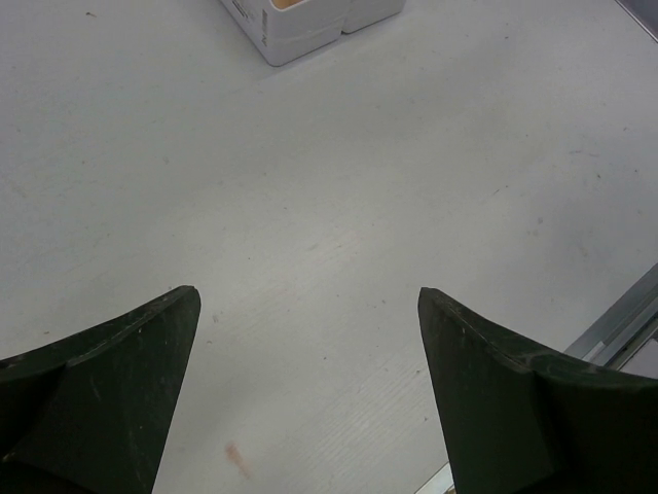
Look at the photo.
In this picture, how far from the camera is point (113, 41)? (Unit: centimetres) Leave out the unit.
39.1
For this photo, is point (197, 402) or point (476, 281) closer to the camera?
point (197, 402)
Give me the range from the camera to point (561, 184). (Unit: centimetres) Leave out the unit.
42.6
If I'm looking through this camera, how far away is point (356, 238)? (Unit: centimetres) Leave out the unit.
37.0
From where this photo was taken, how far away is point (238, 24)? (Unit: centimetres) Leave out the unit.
42.1
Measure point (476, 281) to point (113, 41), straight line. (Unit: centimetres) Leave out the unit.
42.0
